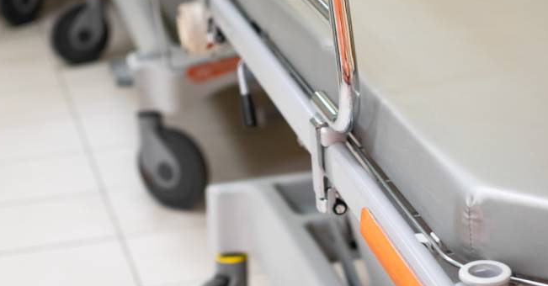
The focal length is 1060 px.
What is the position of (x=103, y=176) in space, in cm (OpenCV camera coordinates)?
(-49, 10, 307)

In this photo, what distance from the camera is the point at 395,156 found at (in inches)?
55.4

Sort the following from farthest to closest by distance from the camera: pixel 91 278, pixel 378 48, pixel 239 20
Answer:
pixel 91 278
pixel 239 20
pixel 378 48

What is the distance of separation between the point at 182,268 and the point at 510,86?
4.39 ft

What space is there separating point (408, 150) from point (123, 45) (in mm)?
2762

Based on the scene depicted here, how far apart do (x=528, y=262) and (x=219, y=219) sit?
973 mm

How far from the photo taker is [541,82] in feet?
4.85

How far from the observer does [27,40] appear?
4055 mm

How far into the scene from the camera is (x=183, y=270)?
8.57ft

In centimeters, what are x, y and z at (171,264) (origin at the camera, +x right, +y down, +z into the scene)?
(-26, 30, 264)

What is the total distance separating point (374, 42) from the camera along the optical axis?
162cm

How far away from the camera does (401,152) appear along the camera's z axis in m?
1.39

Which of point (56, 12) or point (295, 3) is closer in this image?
point (295, 3)

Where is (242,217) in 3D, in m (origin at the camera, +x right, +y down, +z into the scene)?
(-0.06, 0.15, 2.11)

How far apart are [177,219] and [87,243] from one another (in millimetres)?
251

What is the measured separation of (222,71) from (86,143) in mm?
637

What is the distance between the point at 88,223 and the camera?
9.28ft

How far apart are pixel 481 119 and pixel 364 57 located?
267 mm

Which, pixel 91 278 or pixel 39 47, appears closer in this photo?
pixel 91 278

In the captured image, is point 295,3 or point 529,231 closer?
point 529,231

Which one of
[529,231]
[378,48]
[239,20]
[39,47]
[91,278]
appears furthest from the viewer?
[39,47]

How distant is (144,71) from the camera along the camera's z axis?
2822mm

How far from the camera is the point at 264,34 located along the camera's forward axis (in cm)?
197
